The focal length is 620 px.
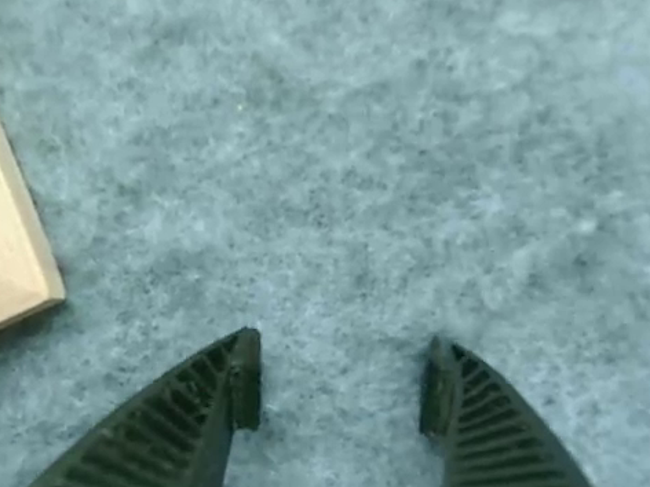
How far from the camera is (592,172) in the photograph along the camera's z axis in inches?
4.86

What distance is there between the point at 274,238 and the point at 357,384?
0.03 meters

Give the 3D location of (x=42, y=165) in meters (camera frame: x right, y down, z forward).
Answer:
(-0.058, -0.016, 0.124)

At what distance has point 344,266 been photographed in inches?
4.86

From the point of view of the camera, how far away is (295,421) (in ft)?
0.40

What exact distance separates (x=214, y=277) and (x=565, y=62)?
8.1 cm

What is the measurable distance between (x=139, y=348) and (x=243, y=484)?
3.3cm

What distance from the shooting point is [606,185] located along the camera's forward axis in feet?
0.40

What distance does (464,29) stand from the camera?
12.4 cm

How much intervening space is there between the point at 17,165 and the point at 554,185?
10.7 cm

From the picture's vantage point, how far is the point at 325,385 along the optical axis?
0.12 m

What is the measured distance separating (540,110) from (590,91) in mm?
10

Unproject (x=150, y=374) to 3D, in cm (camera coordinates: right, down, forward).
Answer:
(-3.4, 2.6, 12.3)

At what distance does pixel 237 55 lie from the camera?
0.409 feet

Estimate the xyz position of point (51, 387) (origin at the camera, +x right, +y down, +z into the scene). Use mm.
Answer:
(-54, 29, 123)

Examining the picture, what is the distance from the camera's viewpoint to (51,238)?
0.12m

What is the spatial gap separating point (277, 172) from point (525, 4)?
0.195 feet

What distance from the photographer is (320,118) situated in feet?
0.41
